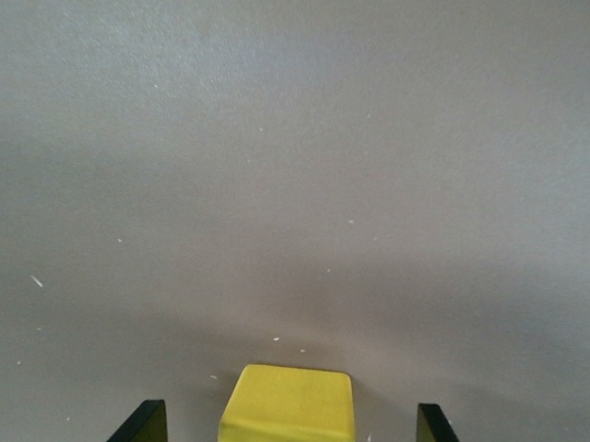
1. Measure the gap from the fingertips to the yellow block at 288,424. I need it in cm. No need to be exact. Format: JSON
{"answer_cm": 1}
